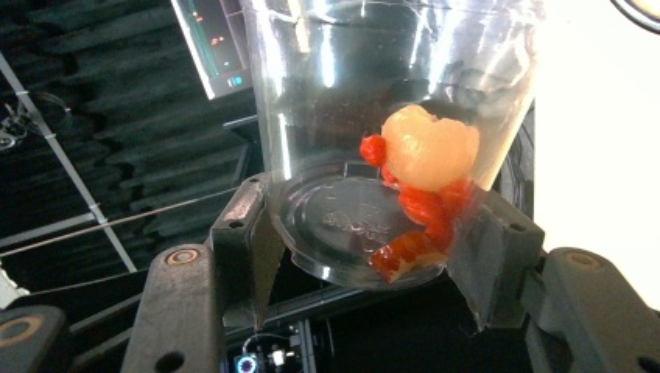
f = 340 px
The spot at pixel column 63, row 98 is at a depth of 1.9 m.
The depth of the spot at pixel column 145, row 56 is 1.8 m.
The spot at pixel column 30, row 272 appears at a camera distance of 2.4 m.
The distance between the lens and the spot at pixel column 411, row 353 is 1.2 m.
